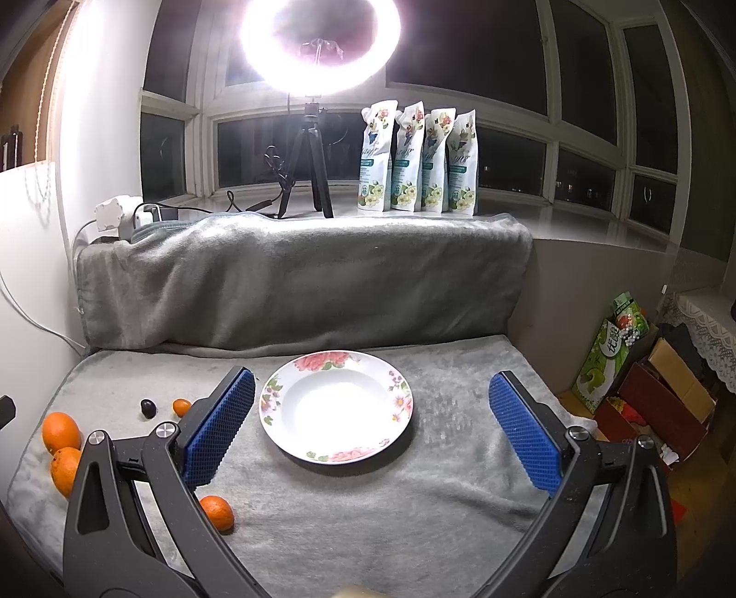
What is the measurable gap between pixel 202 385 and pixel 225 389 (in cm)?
33.7

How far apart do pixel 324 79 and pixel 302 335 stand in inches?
16.65

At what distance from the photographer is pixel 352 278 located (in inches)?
15.83

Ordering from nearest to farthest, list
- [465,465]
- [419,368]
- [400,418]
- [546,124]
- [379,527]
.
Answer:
[379,527], [465,465], [400,418], [419,368], [546,124]

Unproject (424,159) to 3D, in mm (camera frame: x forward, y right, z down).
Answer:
(529, 112, -266)

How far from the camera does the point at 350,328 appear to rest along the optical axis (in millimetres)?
442

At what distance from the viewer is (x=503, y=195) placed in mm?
1177

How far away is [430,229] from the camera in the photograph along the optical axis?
1.302 ft

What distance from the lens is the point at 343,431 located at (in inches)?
11.79

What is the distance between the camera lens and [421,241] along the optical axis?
394 millimetres

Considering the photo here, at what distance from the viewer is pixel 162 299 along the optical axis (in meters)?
0.355

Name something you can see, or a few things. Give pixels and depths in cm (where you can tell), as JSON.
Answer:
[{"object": "floral-rimmed plate", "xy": [395, 382], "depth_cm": 34.8}, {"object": "lit ring light", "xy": [321, 41]}]

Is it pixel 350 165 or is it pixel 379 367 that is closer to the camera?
pixel 379 367

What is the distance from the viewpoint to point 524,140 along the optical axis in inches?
42.98

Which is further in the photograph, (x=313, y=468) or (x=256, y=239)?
(x=256, y=239)

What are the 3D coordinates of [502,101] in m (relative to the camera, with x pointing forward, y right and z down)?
(0.992, 0.612, -0.874)

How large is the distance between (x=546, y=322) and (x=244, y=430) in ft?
1.910

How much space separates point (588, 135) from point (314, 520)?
1855 millimetres
